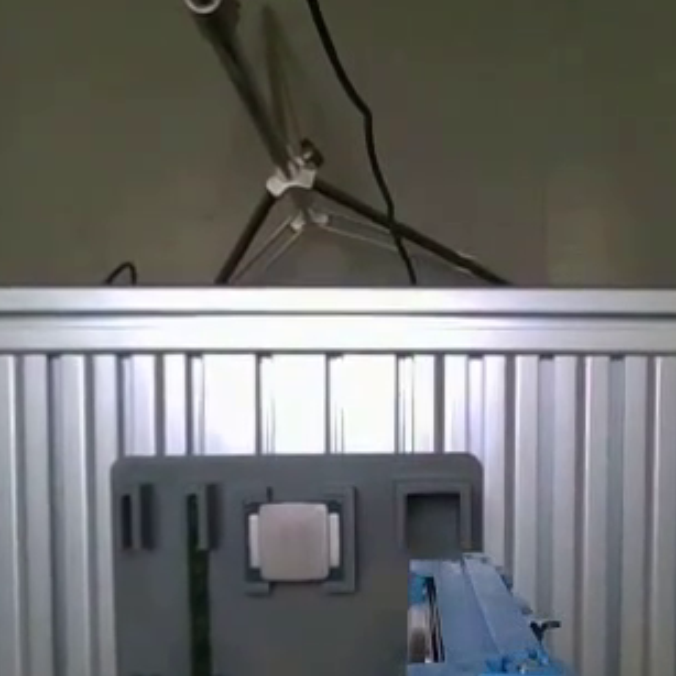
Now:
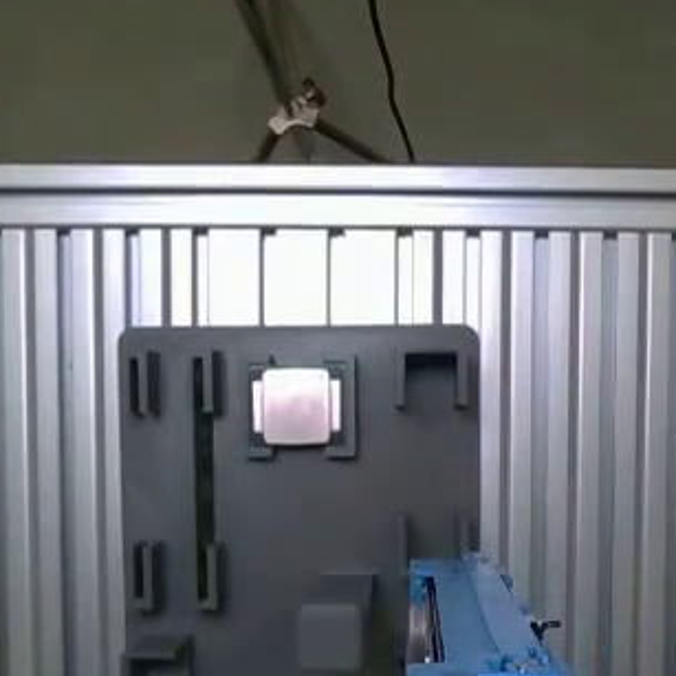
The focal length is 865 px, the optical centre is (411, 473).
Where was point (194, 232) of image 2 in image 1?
[188, 356]
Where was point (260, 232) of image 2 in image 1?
[256, 356]
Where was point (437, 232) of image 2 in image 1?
[438, 356]
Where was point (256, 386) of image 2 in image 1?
[253, 520]
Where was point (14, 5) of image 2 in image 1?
[8, 54]
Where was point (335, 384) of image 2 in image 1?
[334, 518]
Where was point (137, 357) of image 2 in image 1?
[130, 490]
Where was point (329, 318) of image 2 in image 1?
[328, 446]
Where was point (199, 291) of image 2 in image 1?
[193, 419]
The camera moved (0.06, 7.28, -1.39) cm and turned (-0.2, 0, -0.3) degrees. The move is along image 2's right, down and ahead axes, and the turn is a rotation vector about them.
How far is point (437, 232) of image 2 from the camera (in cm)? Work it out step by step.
Match in image 1: (438, 356)
Lens distortion: small
With the camera's turn undone = (438, 356) rotated by (0.2, 0, 0.3) degrees = (439, 353)
Disparity in y = 353 - 232 = 121 px
Pixels from centre = 353 - 473 = -120 px
Depth = (focal length * move down - pixels from centre * move ahead) / disparity = (865 * 7.28 - (-120) * (-1.39)) / 121 = (6297.2 - 166.8) / 121 = 6130.4 / 121 = 50.7 cm
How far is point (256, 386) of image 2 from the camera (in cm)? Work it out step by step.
Match in image 1: (253, 520)
Lens distortion: small
With the camera's turn undone = (253, 520) rotated by (0.2, 0, 0.3) degrees = (253, 516)
Disparity in y = 516 - 386 = 130 px
Pixels from centre = 516 - 473 = 43 px
Depth = (focal length * move down - pixels from centre * move ahead) / disparity = (865 * 7.28 - 43 * (-1.39)) / 130 = (6297.2 - (-59.77)) / 130 = 6356.97 / 130 = 48.9 cm
